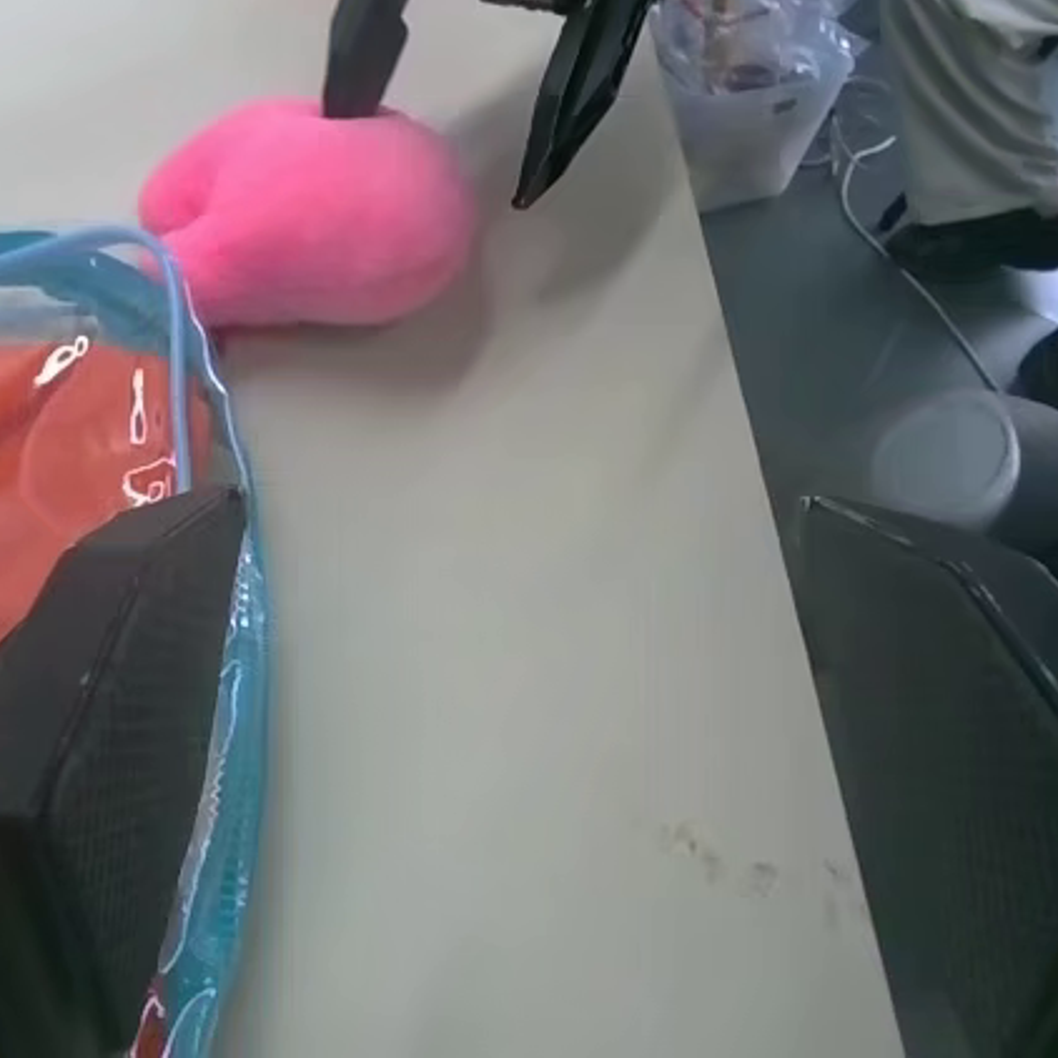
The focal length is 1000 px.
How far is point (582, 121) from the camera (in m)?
0.287
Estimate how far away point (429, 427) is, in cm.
26.5
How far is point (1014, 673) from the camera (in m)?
0.067
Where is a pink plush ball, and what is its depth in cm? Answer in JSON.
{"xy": [294, 216], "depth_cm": 24.9}
